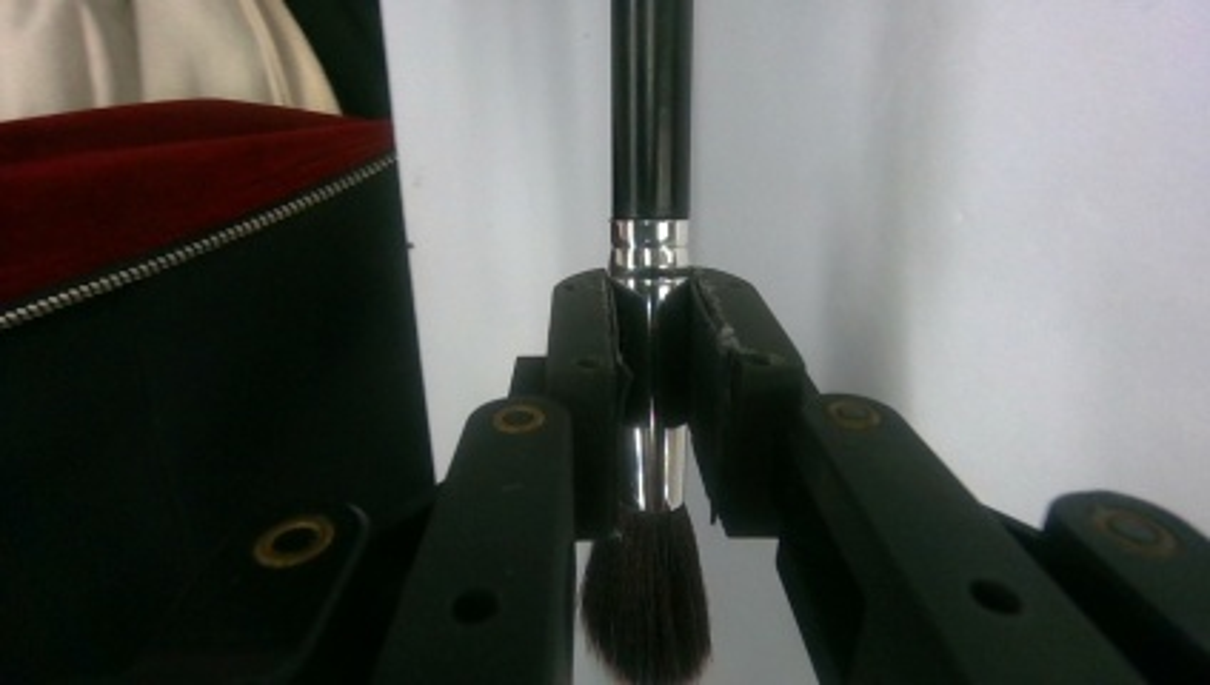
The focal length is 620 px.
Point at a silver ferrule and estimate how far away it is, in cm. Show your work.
Location: (649, 261)
Endpoints: (647, 221), (647, 509)
Size in the image = 509 - 221 = 288 px
Actual size ≈ 4.3 cm
Depth = focal length × actual size / size in the image = 620 × 4.3 / 288 = 9.3 cm
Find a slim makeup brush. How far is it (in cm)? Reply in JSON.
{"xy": [643, 615], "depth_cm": 9.1}
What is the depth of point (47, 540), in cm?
16.6
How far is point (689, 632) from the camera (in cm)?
9.1
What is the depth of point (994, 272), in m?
0.13
